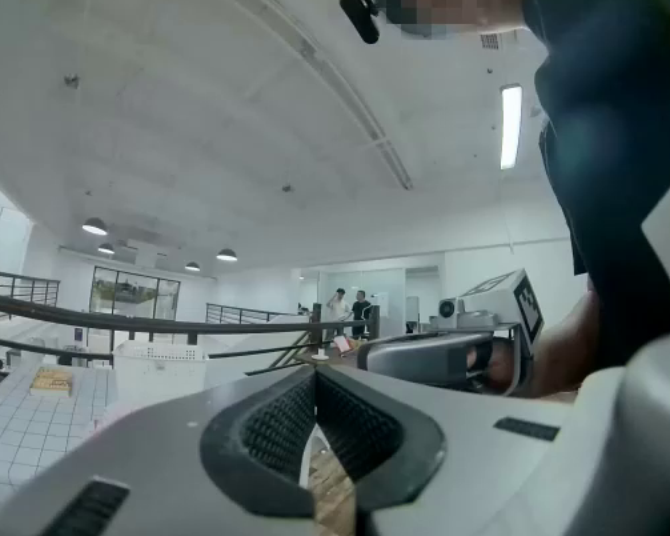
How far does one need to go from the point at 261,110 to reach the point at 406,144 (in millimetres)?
2032

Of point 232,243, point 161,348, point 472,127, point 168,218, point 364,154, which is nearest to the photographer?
point 161,348

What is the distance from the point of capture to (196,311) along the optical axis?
5.92m

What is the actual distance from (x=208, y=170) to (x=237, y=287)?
3.93 metres

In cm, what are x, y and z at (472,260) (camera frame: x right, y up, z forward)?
(222.6, 10.5, 299.7)

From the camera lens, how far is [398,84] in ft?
5.61

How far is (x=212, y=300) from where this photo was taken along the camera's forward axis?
6.39 meters

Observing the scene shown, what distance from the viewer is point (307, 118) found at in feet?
7.50

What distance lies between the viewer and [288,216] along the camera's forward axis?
5.11m

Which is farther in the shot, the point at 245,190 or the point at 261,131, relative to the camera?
the point at 245,190

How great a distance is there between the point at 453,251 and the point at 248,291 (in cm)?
542.3

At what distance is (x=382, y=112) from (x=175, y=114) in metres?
2.80

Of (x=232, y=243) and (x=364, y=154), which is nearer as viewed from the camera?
(x=364, y=154)

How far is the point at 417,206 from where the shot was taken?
3.50 metres

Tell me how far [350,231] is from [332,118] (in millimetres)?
2243

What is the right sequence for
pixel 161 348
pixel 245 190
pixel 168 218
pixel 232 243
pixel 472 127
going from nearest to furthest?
pixel 161 348 < pixel 472 127 < pixel 245 190 < pixel 168 218 < pixel 232 243

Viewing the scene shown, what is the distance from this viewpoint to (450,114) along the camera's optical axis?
2009 millimetres

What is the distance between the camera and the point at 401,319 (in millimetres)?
5062

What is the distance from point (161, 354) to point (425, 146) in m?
3.60

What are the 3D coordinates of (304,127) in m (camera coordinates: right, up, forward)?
(-0.385, 1.980, 2.442)

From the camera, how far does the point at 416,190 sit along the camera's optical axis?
3.53 m

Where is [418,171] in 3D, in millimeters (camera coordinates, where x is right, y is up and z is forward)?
(1433, 1594, 3091)

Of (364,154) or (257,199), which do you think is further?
(257,199)
